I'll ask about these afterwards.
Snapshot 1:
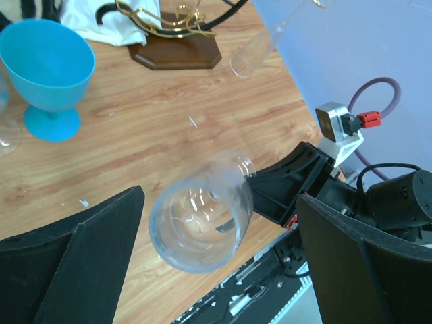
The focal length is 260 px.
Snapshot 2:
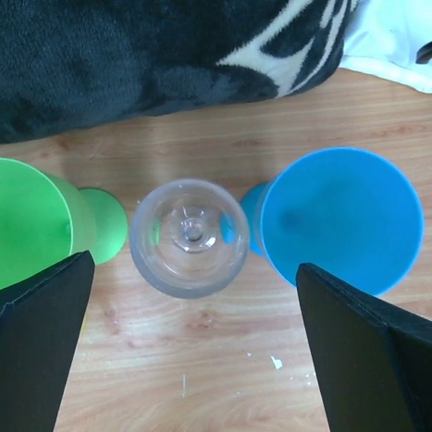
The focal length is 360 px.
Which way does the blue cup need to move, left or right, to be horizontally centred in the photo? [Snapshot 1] Right.
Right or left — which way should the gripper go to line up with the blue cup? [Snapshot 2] Right.
